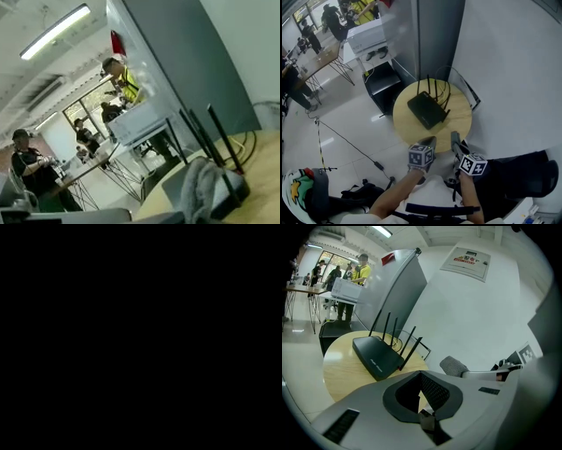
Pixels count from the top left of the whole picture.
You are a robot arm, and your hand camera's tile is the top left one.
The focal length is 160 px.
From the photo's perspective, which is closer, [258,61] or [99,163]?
[258,61]

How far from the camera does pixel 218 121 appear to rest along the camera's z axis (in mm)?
328

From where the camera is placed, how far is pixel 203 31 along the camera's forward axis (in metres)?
0.752

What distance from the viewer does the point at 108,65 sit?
2195 millimetres

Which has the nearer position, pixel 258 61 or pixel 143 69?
pixel 258 61

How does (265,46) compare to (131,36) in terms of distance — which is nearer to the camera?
(265,46)

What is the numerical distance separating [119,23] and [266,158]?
0.833 meters

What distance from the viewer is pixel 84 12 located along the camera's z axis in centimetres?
221.4

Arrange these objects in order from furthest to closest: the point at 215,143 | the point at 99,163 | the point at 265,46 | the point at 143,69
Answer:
the point at 99,163 > the point at 143,69 > the point at 215,143 > the point at 265,46

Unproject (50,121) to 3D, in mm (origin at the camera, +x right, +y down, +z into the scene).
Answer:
(-2539, 213, 4590)

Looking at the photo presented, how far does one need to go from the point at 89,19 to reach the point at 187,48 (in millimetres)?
3099

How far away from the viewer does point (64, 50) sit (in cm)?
359.0

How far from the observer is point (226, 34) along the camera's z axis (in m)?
0.557

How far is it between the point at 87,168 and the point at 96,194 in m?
1.539

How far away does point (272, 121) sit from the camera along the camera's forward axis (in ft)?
1.602

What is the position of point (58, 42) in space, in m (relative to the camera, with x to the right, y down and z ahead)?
(-1.710, -1.409, 3.297)

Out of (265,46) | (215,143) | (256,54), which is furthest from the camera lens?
(215,143)

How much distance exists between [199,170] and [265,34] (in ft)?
1.590

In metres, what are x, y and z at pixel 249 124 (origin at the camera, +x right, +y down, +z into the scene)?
(0.600, 0.060, 0.762)

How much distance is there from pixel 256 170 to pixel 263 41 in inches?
15.45

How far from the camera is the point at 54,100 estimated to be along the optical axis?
459.0 centimetres

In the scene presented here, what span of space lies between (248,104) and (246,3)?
1.887 feet

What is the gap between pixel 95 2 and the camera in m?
2.776
